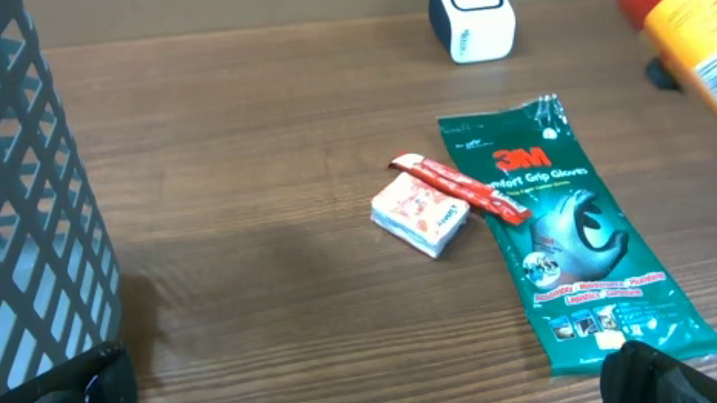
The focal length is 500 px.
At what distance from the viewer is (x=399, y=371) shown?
0.36 m

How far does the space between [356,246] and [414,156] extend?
123mm

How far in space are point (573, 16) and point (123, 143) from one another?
64.9 centimetres

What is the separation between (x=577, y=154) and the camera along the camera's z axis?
500 millimetres

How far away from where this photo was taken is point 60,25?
66.8cm

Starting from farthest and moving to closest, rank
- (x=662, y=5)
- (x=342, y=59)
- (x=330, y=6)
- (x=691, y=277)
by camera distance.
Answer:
(x=330, y=6) → (x=342, y=59) → (x=691, y=277) → (x=662, y=5)

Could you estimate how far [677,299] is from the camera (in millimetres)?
379

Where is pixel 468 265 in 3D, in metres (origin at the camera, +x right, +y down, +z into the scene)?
(0.095, 0.055, 0.427)

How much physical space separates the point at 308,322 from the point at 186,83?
0.37 meters

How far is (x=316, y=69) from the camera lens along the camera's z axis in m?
0.64

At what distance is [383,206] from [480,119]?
178 mm

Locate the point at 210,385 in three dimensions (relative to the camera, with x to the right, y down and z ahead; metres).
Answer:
(-0.104, 0.130, 0.358)

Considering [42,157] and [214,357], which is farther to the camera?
[214,357]

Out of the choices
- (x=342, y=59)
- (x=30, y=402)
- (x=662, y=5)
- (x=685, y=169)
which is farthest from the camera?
(x=342, y=59)

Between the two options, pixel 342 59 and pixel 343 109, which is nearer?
pixel 343 109

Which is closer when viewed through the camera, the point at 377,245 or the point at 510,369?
the point at 510,369

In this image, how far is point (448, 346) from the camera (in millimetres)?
376

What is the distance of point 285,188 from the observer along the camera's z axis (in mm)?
493

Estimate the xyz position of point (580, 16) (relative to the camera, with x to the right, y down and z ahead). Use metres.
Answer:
(0.339, -0.283, 0.738)

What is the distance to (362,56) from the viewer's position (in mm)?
660

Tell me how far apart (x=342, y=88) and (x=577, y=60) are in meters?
0.32

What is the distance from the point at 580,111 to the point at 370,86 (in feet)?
0.83

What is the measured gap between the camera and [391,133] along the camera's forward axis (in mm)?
551
